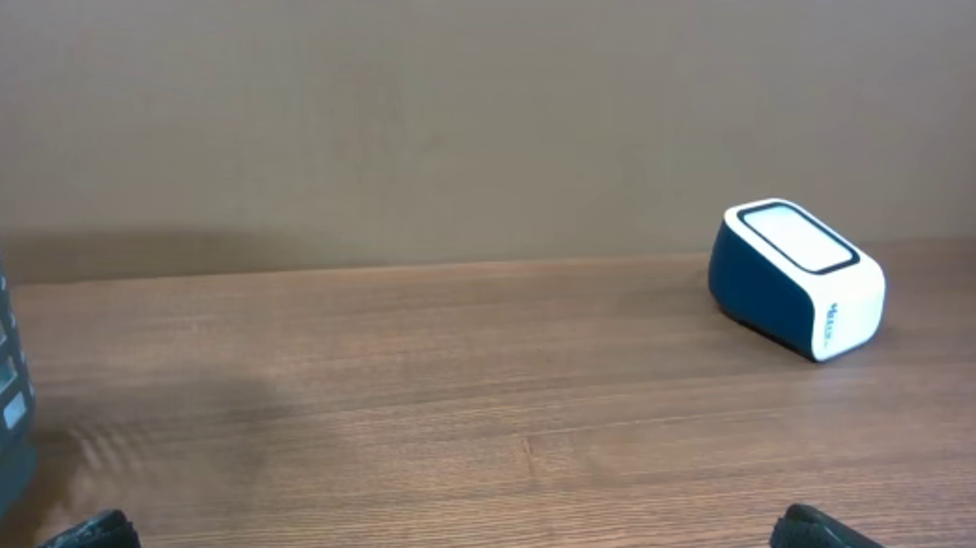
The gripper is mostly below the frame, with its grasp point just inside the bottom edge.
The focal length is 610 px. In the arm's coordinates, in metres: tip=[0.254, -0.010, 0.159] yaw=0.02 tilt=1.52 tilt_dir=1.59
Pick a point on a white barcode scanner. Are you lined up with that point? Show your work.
White barcode scanner: pixel (795, 279)
Where the gripper would land if lowered straight down: below the image
Gap right in the image ~ 0.249 m
Gap up in the image ~ 0.346 m
Image right, in the arm's axes = (cos(yaw), sin(yaw)) = (cos(0.02), sin(0.02)) = (1.000, 0.020)
Image up, in the arm's axes = (-sin(yaw), cos(yaw)) = (-0.020, 1.000)
Move = gap right * image right + gap up * image up = 0.249 * (1.000, 0.020) + 0.346 * (-0.020, 1.000) = (0.242, 0.351) m
Target = tip + move = (0.254, -0.010) + (0.242, 0.351) = (0.496, 0.341) m
Distance to move = sqrt(0.242**2 + 0.351**2) = 0.426 m
Lined up (within 0.02 m)? 0.426 >= 0.02, so no
